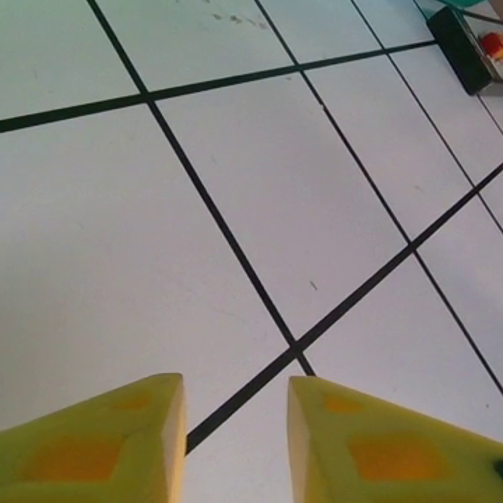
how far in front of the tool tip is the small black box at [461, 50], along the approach around 33.5 centimeters
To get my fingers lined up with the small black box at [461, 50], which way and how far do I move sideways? 16.6 centimeters right
